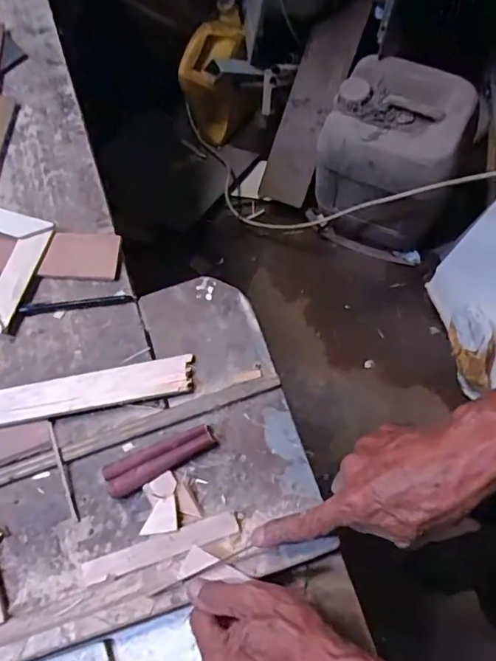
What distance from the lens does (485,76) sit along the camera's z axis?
1.245m

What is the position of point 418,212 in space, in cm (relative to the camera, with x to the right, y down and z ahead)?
(37.1, -25.5, 110.7)

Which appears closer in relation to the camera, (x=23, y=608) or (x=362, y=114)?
(x=23, y=608)

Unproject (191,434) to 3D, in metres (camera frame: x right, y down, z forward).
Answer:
(-0.050, 0.093, 0.456)

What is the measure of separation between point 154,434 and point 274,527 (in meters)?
0.149

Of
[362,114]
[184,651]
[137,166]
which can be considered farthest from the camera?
[137,166]

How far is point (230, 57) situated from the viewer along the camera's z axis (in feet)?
3.993

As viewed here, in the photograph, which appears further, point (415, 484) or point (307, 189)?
point (307, 189)

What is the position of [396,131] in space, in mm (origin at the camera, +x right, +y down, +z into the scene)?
(289, -387, 993)

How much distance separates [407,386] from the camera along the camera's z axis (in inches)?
47.39

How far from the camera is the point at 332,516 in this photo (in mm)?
353

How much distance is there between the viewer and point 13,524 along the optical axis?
453mm

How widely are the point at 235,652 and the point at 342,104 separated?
96.7 centimetres

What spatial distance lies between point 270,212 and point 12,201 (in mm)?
848

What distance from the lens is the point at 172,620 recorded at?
0.422m

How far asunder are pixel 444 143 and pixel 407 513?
0.839 meters

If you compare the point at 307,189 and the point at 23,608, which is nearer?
the point at 23,608

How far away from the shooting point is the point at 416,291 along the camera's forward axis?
124.9cm

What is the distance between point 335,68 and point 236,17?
0.860 ft

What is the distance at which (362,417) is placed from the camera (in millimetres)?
1193

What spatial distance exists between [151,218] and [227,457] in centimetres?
98.6

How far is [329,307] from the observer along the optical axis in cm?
127.7

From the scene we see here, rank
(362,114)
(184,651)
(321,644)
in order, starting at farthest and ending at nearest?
(362,114) → (184,651) → (321,644)
